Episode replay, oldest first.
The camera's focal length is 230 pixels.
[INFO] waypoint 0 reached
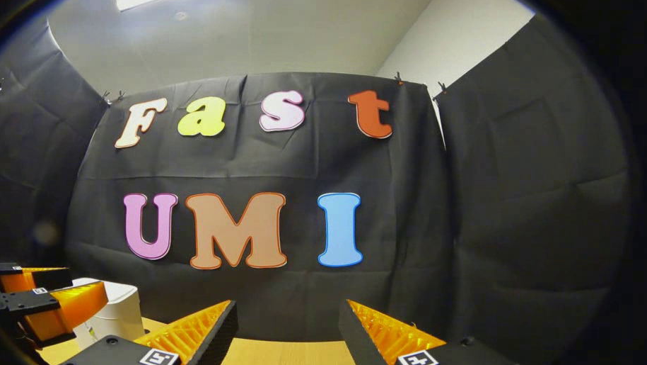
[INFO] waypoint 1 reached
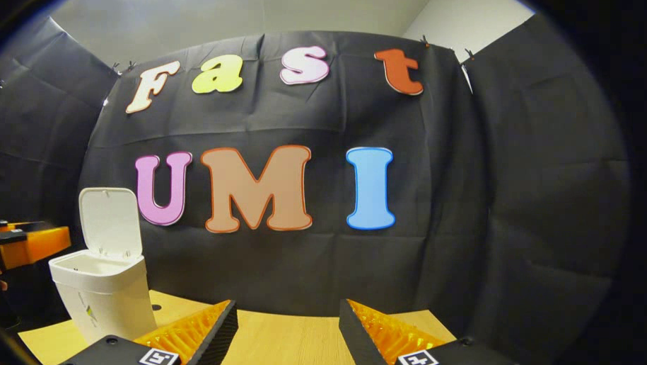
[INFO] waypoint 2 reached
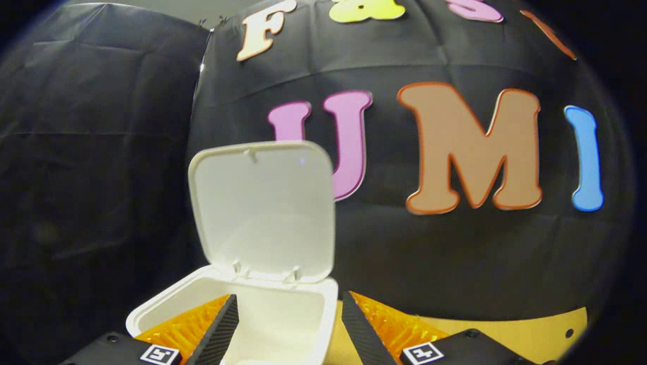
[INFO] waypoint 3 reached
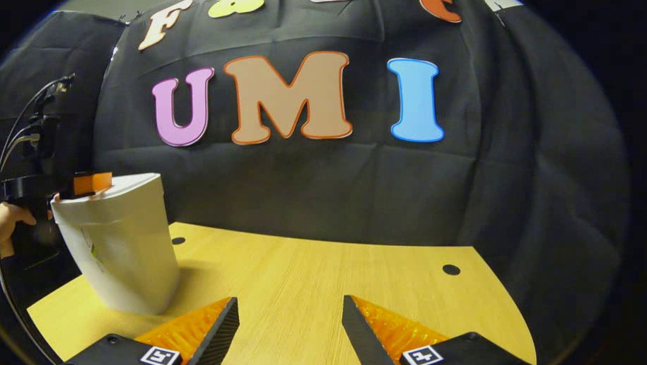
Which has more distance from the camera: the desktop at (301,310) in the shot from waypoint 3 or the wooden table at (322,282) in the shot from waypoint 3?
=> The wooden table.
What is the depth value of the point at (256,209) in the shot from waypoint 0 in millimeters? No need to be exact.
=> 767 mm.
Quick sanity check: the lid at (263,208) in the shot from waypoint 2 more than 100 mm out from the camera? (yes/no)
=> Yes.
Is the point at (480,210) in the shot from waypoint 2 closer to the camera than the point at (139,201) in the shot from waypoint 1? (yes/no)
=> Yes.
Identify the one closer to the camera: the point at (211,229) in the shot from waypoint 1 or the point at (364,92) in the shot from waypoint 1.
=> The point at (211,229) in the shot from waypoint 1.
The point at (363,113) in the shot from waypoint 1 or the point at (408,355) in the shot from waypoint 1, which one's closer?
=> The point at (408,355) in the shot from waypoint 1.
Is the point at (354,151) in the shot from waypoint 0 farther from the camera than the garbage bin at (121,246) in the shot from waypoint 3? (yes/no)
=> Yes.
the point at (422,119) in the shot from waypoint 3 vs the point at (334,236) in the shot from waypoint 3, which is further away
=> The point at (334,236) in the shot from waypoint 3.
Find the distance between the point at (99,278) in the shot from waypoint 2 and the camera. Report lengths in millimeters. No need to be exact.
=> 487 mm.
